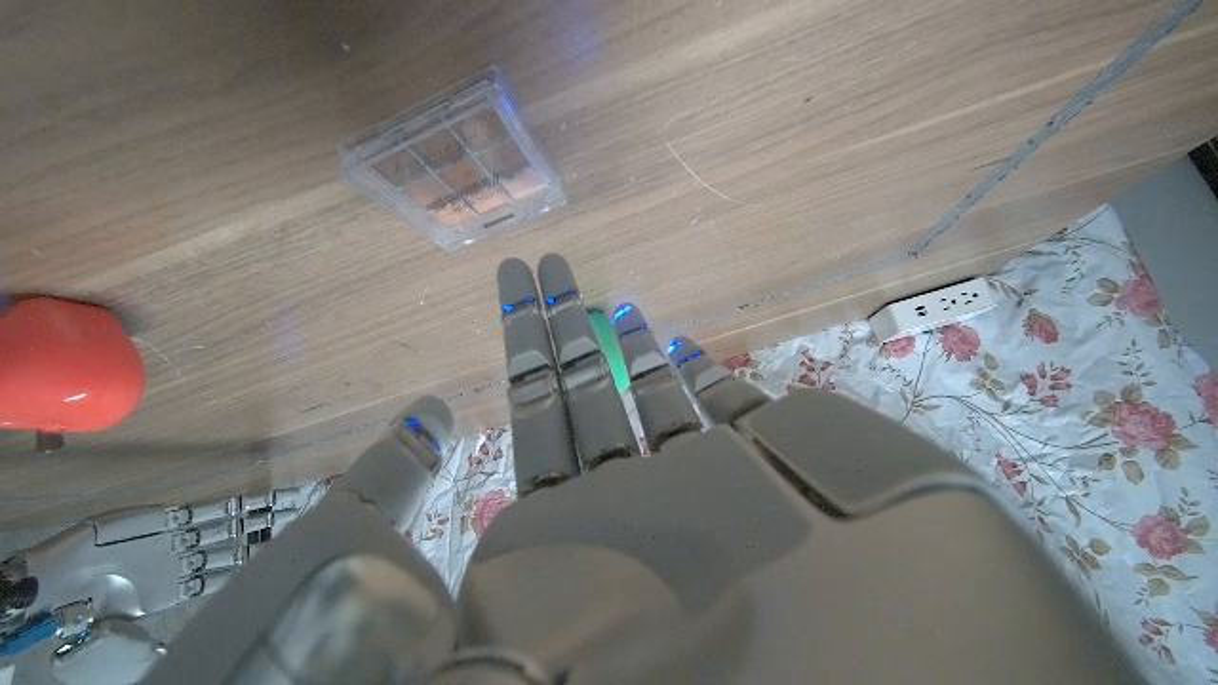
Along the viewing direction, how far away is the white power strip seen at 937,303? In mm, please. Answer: Approximately 634mm.
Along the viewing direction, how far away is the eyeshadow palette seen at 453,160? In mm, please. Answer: Approximately 177mm.
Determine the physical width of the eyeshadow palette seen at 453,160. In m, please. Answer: Approximately 0.071m.
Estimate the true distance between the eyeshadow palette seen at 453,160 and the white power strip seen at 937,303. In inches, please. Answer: Approximately 28.6in.
